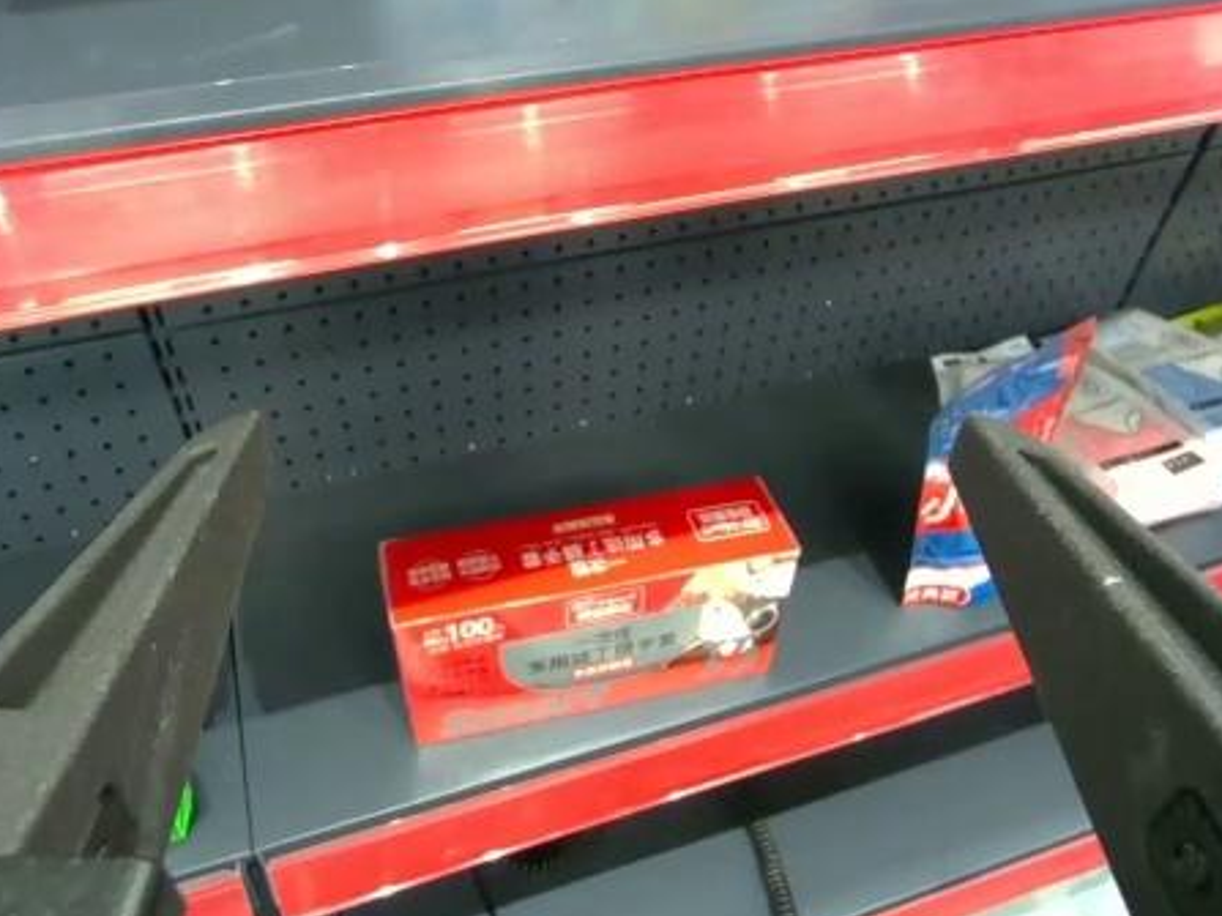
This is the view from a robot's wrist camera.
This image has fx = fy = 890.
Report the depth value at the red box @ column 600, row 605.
20.0 inches

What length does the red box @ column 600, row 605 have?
9.3 inches

